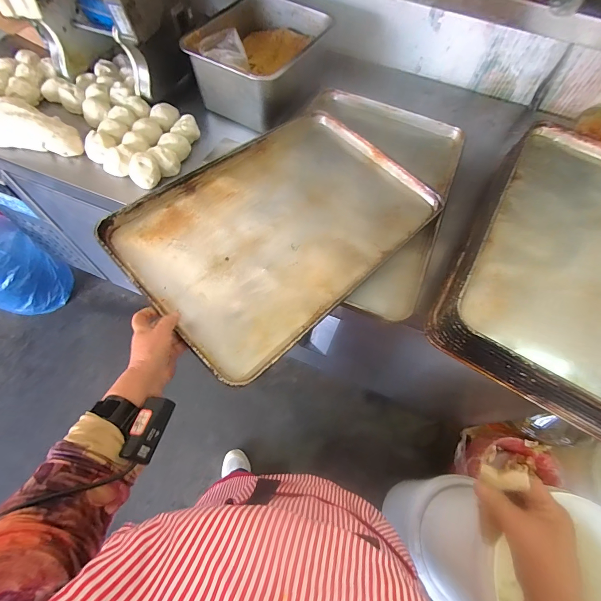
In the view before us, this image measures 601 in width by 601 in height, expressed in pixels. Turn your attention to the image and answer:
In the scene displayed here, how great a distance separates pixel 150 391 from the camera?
0.417 meters

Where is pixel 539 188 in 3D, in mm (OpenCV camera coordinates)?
(474, -222, 634)

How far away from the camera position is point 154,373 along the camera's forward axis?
42.5 centimetres

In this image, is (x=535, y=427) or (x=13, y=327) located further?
(x=13, y=327)

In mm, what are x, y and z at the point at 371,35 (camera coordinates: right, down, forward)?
(216, -807, 972)

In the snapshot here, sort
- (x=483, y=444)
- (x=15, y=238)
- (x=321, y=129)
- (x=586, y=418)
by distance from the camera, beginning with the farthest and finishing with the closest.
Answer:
1. (x=15, y=238)
2. (x=483, y=444)
3. (x=321, y=129)
4. (x=586, y=418)

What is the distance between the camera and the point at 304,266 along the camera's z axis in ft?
2.003

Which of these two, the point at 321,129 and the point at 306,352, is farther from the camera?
the point at 306,352

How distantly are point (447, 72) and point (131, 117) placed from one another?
91.6 centimetres

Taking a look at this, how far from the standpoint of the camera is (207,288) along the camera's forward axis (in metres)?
0.562

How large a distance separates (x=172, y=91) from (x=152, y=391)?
0.819 metres

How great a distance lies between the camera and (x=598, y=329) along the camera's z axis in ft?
1.678

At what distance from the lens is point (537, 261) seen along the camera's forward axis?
54.9 centimetres

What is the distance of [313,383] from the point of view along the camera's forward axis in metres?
1.355

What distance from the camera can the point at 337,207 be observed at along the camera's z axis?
2.272 feet

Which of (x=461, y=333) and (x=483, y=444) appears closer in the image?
(x=461, y=333)

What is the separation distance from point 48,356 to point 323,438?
3.984 ft

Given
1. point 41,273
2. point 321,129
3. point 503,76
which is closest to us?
point 321,129

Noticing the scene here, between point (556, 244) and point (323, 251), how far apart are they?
1.367 ft

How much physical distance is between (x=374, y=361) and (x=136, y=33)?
1.237 metres

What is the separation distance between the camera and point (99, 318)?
1.477 metres

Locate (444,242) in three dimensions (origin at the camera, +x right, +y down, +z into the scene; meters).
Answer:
(0.367, -0.149, 0.817)

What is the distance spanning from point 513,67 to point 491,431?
1.103m
